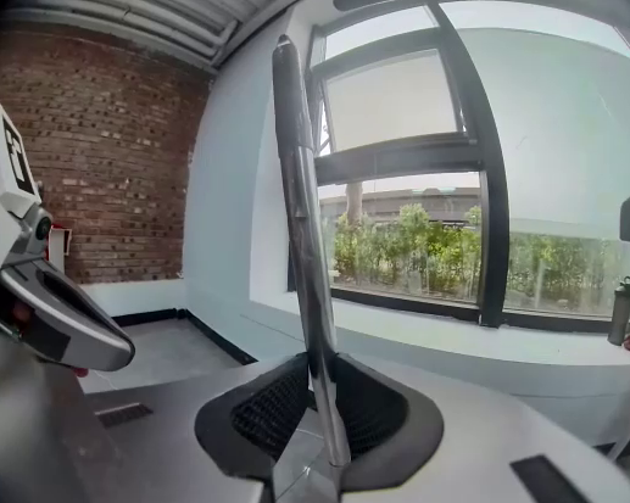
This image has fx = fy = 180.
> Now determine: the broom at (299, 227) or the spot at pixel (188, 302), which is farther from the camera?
spot at pixel (188, 302)
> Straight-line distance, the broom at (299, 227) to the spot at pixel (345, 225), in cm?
86.3
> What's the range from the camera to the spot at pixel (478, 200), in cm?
58.4
